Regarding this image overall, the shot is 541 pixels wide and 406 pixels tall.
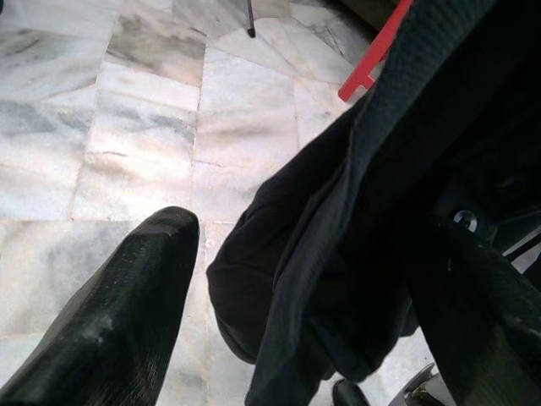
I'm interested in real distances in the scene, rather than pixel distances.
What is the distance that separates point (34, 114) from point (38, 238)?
372mm

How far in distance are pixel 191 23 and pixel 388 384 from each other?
132.9 cm

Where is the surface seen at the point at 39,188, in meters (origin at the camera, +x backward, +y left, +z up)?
(-0.805, 0.563, 0.031)

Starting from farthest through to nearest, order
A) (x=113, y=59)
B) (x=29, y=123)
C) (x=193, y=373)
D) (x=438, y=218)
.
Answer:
1. (x=113, y=59)
2. (x=29, y=123)
3. (x=193, y=373)
4. (x=438, y=218)

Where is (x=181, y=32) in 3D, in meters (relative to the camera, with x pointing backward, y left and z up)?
(-1.233, 0.343, 0.613)

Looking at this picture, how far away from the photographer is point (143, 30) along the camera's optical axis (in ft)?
3.891

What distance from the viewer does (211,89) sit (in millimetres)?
1119

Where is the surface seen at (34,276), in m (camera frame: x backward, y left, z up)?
(-0.708, 0.507, -0.158)

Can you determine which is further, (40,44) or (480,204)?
(40,44)

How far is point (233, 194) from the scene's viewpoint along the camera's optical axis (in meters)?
0.929

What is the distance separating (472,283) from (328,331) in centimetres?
5.6

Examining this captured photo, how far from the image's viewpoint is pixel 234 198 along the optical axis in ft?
3.031

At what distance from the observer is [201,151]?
97.3 cm

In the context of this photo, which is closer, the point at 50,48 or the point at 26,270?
the point at 26,270

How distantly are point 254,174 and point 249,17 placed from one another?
0.693m

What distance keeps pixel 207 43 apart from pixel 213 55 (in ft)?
0.216

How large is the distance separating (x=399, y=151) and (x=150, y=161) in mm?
917

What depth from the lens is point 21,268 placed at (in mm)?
709

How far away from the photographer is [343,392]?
0.724 metres

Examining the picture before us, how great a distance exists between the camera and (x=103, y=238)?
0.781m

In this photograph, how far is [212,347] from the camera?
73.4 cm

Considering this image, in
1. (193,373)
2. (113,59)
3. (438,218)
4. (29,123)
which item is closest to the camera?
(438,218)

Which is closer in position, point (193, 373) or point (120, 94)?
point (193, 373)
